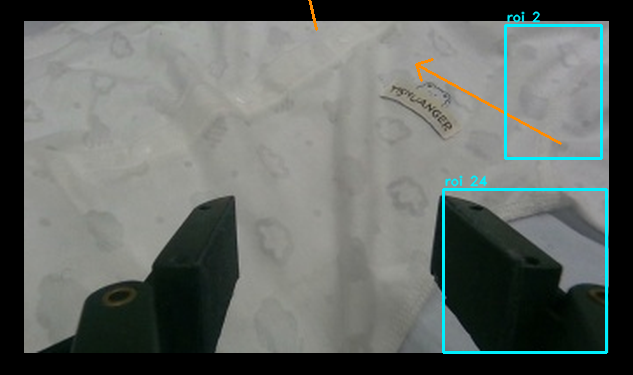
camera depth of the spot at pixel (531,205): 0.15 metres
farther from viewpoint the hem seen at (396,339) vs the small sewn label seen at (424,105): The small sewn label
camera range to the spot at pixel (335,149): 0.17 metres
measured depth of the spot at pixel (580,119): 0.18 metres
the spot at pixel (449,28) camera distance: 0.21 metres
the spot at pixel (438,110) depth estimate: 0.18 metres
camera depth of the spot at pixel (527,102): 0.18 metres
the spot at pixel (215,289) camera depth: 0.08 metres
